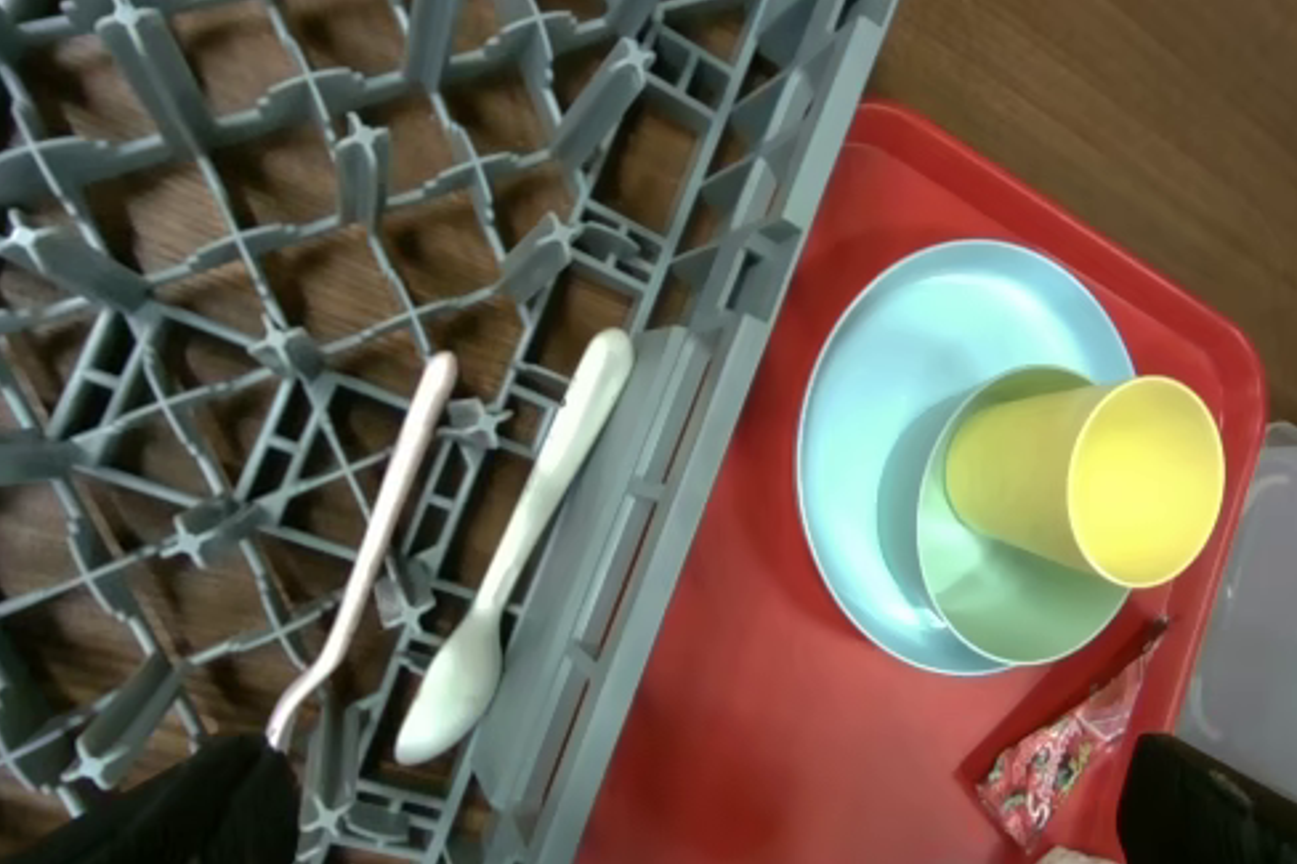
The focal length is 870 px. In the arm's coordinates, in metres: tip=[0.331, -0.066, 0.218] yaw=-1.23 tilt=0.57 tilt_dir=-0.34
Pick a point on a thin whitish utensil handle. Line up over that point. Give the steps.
Thin whitish utensil handle: at (604, 373)
Spot straight below the gripper: (465, 554)
Gap right in the image ≈ 0.040 m
Gap up in the image ≈ 0.062 m
Image right, in the arm's axes = (cos(yaw), sin(yaw)) = (cos(-1.23), sin(-1.23)) = (0.334, -0.942)
Image up, in the arm's axes = (-sin(yaw), cos(yaw)) = (0.942, 0.334)
Move = gap right · image right + gap up · image up = 0.040 · (0.334, -0.942) + 0.062 · (0.942, 0.334) = (0.072, -0.017) m
Target = tip + move = (0.331, -0.066) + (0.072, -0.017) = (0.403, -0.083) m
Length of the move = √(0.072² + (-0.017)²) = 0.074 m
Lined up before the move (within 0.02 m)? 0.074 ≥ 0.02, so no
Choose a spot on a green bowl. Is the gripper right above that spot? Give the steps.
Green bowl: at (1029, 607)
Spot straight below the gripper: (465, 554)
Gap right in the image ≈ 0.233 m
Gap up in the image ≈ -0.028 m
Image right, in the arm's axes = (cos(yaw), sin(yaw)) = (cos(-1.23), sin(-1.23)) = (0.334, -0.942)
Image up, in the arm's axes = (-sin(yaw), cos(yaw)) = (0.942, 0.334)
Move = gap right · image right + gap up · image up = 0.233 · (0.334, -0.942) + (-0.028) · (0.942, 0.334) = (0.051, -0.229) m
Target = tip + move = (0.331, -0.066) + (0.051, -0.229) = (0.382, -0.295) m
Length of the move = √(0.051² + (-0.229)²) = 0.235 m
Lined up (within 0.02 m)? 0.235 ≥ 0.02, so no
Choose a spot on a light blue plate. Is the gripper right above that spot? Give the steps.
Light blue plate: at (976, 309)
Spot straight below the gripper: (465, 554)
Gap right in the image ≈ 0.216 m
Gap up in the image ≈ 0.102 m
Image right, in the arm's axes = (cos(yaw), sin(yaw)) = (cos(-1.23), sin(-1.23)) = (0.334, -0.942)
Image up, in the arm's axes = (-sin(yaw), cos(yaw)) = (0.942, 0.334)
Move = gap right · image right + gap up · image up = 0.216 · (0.334, -0.942) + 0.102 · (0.942, 0.334) = (0.168, -0.169) m
Target = tip + move = (0.331, -0.066) + (0.168, -0.169) = (0.499, -0.235) m
Length of the move = √(0.168² + (-0.169)²) = 0.238 m
Lined up (within 0.02 m)? 0.238 ≥ 0.02, so no
